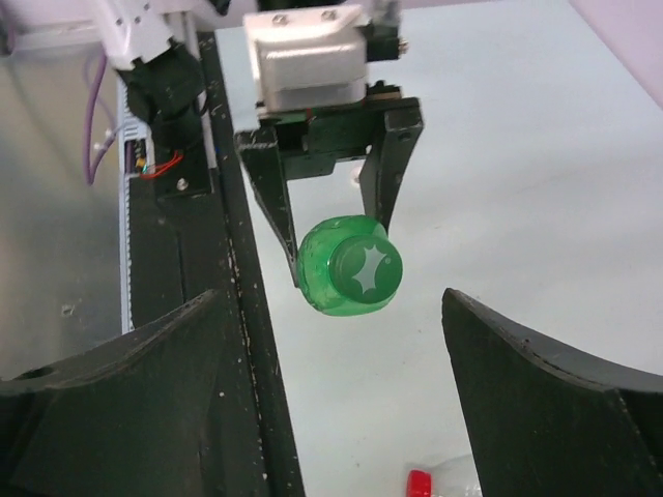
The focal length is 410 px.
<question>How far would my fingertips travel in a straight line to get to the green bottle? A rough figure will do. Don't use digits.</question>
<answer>two centimetres</answer>
